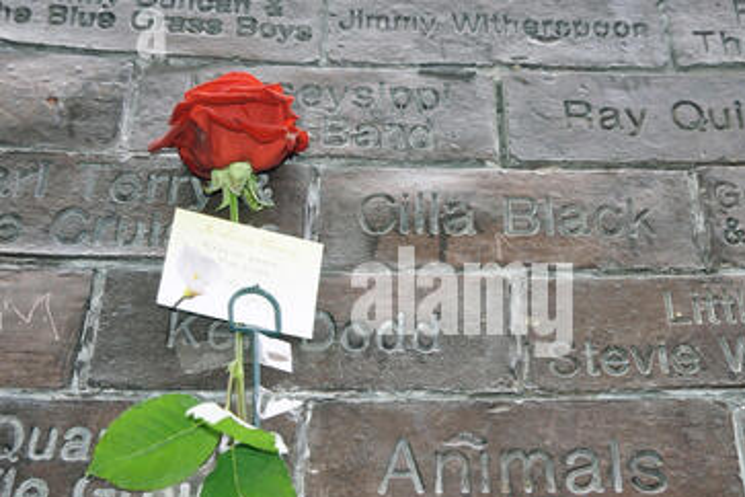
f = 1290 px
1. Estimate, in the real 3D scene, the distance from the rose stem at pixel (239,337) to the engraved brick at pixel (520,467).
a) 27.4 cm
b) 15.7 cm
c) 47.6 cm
b)
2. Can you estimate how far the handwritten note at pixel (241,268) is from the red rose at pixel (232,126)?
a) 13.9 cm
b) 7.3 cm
b)
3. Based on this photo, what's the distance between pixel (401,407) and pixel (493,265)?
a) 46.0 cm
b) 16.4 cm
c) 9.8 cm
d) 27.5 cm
c)
